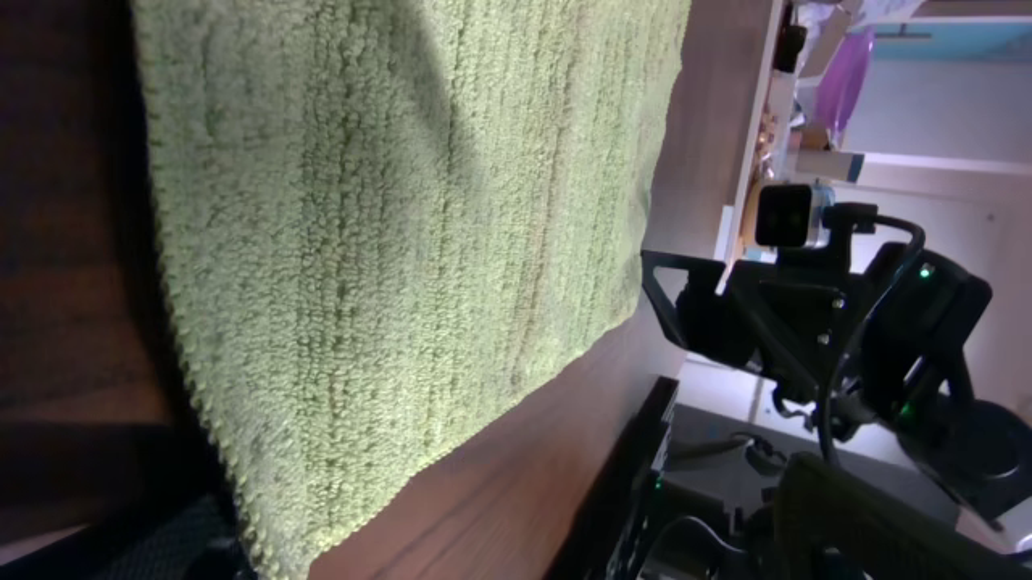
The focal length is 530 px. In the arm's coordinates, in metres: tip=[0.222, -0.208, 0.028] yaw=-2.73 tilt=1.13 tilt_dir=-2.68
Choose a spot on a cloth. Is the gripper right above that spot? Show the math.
Cloth: at (407, 142)
Going straight down, the gripper lands at: (346, 416)
Gap right in the image ~ 0.029 m
Gap up in the image ~ 0.053 m
Image right, in the arm's axes = (cos(yaw), sin(yaw)) = (cos(-2.73), sin(-2.73)) = (-0.916, -0.400)
Image up, in the arm's axes = (-sin(yaw), cos(yaw)) = (0.400, -0.916)
Move = gap right * image right + gap up * image up = 0.029 * (-0.916, -0.400) + 0.053 * (0.400, -0.916) = (-0.005, -0.060) m
New position = tip + move = (0.222, -0.208) + (-0.005, -0.060) = (0.217, -0.268) m
Distance to move = sqrt((-0.005)**2 + (-0.060)**2) = 0.060 m
Lined up (within 0.02 m)? 0.060 >= 0.02, so no
